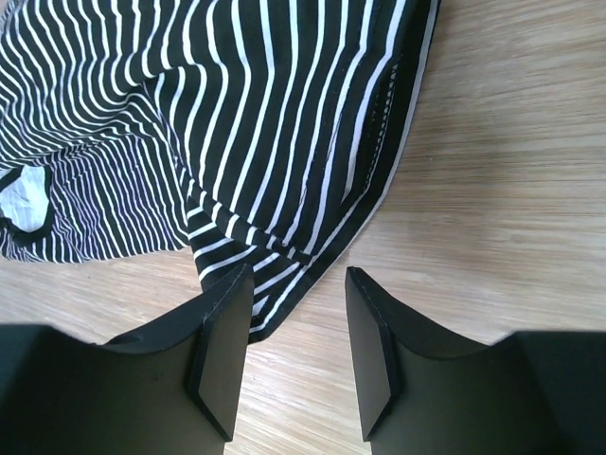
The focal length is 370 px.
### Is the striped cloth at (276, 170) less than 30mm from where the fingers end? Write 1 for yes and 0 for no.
0

